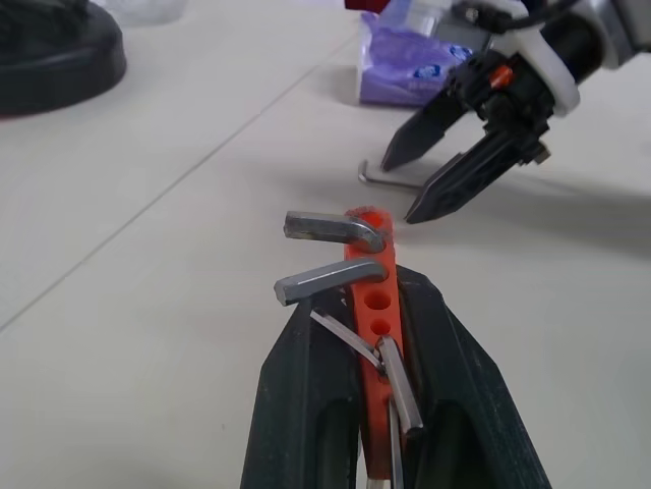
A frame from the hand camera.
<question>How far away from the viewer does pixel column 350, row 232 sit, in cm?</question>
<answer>7.2 cm</answer>
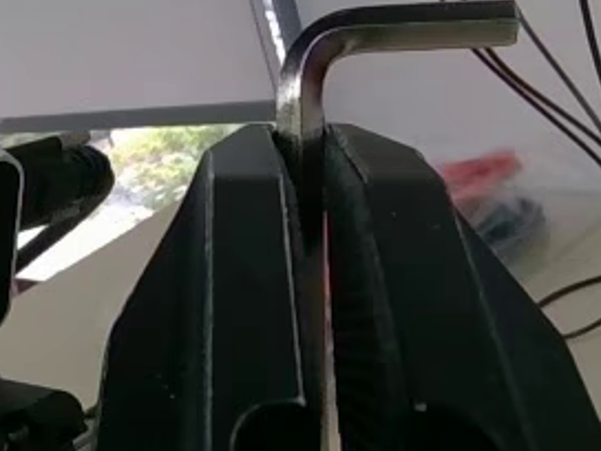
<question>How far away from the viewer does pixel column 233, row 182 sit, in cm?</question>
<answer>8.2 cm</answer>
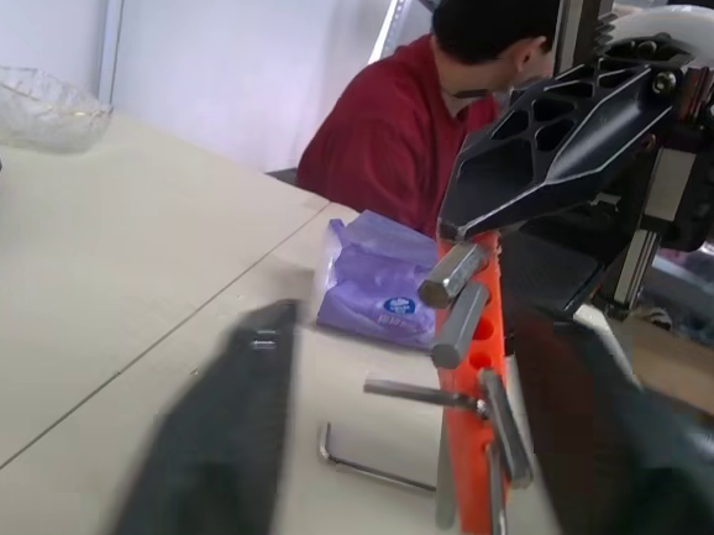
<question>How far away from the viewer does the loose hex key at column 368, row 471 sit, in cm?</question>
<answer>24.9 cm</answer>
